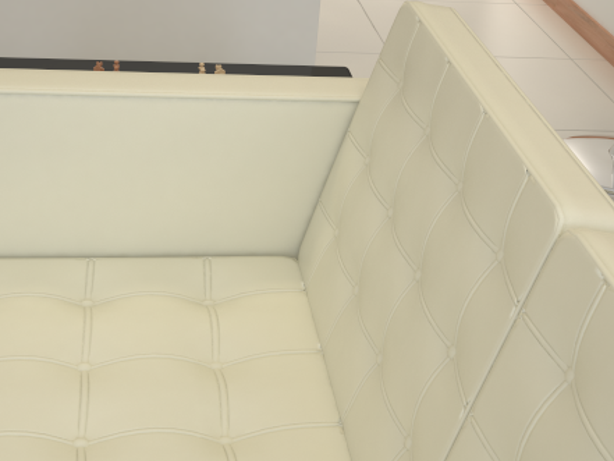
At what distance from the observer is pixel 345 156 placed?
2030 mm

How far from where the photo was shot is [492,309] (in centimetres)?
138

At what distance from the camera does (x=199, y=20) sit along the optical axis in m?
4.15

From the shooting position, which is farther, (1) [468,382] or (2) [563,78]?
(2) [563,78]

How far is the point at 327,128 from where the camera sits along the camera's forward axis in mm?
2061

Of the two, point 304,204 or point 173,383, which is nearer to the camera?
point 173,383

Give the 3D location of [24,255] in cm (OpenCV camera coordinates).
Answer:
(-48, 4, 209)

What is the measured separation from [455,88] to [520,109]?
12 cm

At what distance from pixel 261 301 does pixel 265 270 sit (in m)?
0.10

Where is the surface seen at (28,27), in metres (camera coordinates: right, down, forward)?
(-0.94, -0.68, 4.08)

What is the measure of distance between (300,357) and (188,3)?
247 cm

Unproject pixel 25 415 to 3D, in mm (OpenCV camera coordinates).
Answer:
(-386, 253, 1705)

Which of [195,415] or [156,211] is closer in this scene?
[195,415]

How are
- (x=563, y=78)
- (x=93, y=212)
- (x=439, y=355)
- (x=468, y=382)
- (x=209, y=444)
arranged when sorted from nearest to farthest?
1. (x=468, y=382)
2. (x=439, y=355)
3. (x=209, y=444)
4. (x=93, y=212)
5. (x=563, y=78)

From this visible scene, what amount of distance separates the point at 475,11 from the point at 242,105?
10.8 feet

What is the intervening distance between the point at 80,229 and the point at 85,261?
0.06 meters

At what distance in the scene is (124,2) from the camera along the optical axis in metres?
4.09

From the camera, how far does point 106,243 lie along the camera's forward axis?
6.90 feet

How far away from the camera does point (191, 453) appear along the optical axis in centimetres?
166

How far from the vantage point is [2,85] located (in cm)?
196

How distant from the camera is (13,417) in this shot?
1.70 meters

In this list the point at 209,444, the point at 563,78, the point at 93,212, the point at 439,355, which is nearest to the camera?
the point at 439,355

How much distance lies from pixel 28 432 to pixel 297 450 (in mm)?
361
